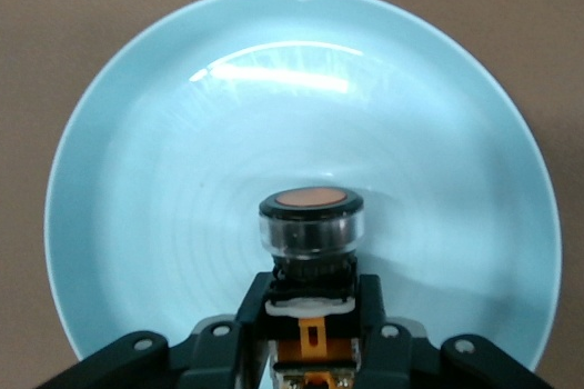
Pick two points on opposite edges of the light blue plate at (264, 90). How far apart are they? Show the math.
Physical span ≈ 17.5 cm
Edges: (53, 167), (548, 179)
Span in pixels = √((548 - 53)² + (179 - 167)²) = 495 px
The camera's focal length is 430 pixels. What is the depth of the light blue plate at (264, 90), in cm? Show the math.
Distance = focal length × physical span / span in pixels = 430 × 17.5 / 495 = 15.2 cm
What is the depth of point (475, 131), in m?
0.147
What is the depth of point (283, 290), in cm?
13.2
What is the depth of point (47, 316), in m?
0.188
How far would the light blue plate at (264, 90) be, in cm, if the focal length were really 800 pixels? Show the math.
Distance = focal length × physical span / span in pixels = 800 × 17.5 / 495 = 28.3 cm
